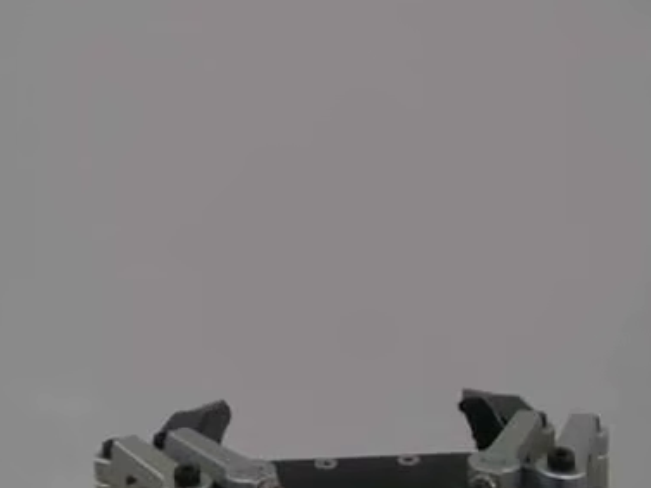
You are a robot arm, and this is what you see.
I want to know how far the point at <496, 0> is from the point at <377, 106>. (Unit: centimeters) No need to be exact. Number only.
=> 12
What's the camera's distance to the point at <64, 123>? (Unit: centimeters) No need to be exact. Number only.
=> 52
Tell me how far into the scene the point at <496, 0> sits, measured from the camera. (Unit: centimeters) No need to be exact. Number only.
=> 44
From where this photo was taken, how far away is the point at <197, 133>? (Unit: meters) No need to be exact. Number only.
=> 0.49
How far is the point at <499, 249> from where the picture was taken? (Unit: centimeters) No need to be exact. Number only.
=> 44
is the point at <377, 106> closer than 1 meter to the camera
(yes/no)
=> Yes
